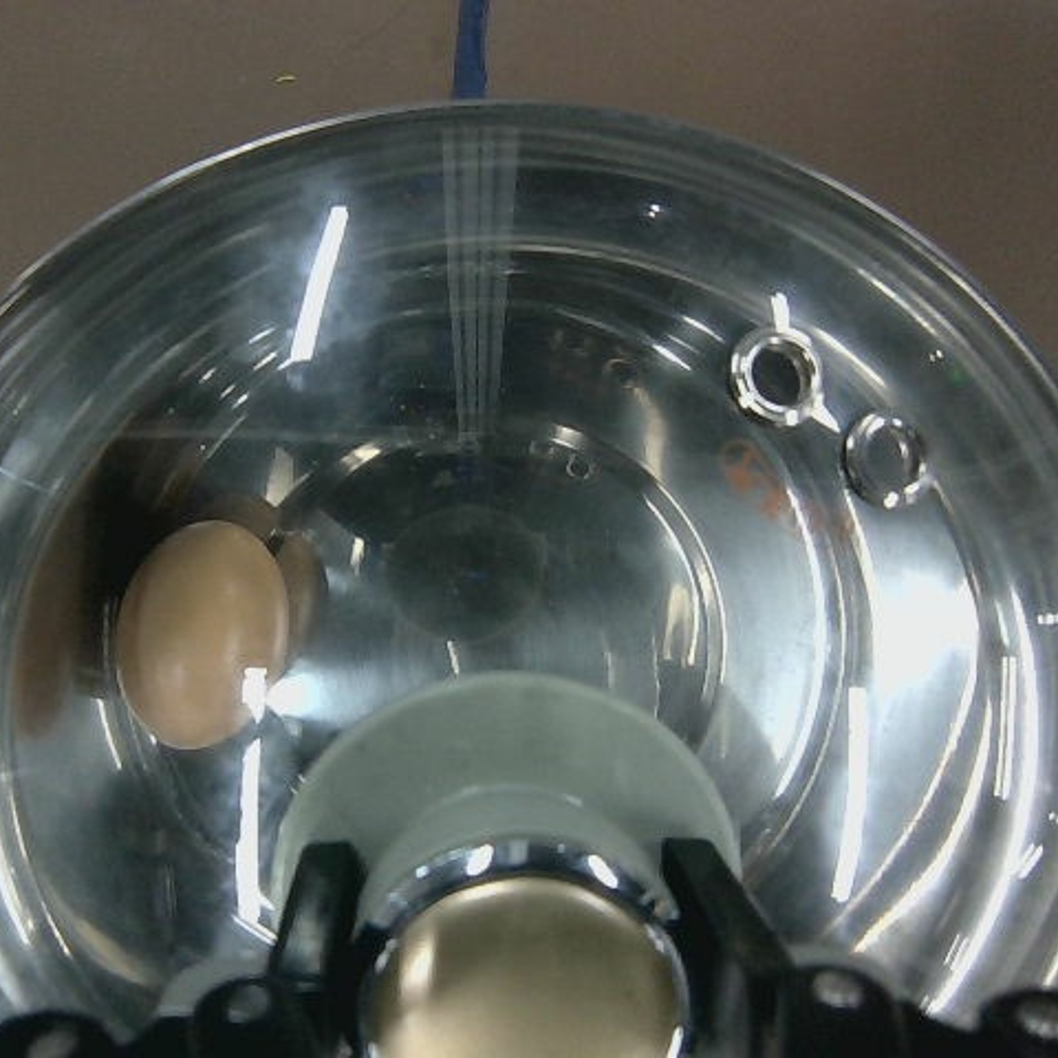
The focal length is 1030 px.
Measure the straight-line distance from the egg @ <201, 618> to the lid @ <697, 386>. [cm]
12.8 cm
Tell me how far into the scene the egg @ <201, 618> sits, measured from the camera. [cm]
24.5 cm
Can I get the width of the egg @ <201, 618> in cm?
4.9 cm
